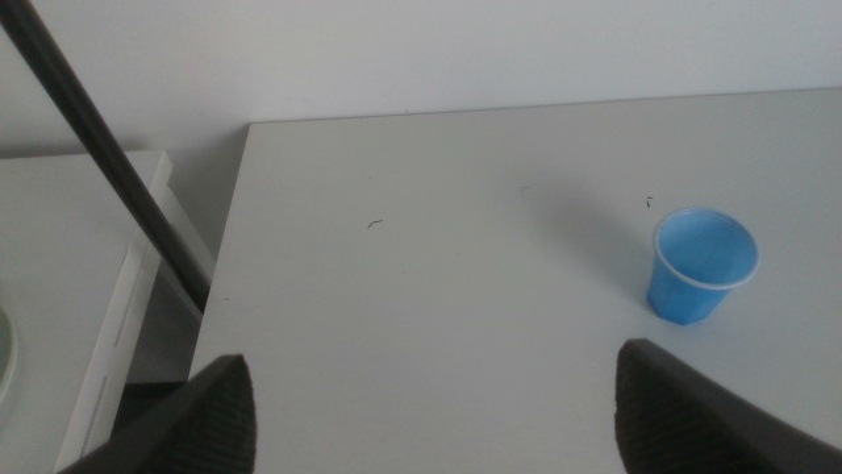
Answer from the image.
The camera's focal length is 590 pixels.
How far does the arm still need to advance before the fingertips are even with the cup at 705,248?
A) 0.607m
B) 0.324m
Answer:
B) 0.324m
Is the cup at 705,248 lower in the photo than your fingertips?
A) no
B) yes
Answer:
A) no
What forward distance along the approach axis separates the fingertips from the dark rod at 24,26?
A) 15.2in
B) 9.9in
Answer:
B) 9.9in
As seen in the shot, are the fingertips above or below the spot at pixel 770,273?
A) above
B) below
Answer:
B) below
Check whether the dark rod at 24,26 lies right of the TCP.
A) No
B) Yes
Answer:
A) No
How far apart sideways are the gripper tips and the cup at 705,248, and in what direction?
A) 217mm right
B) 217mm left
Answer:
A) 217mm right
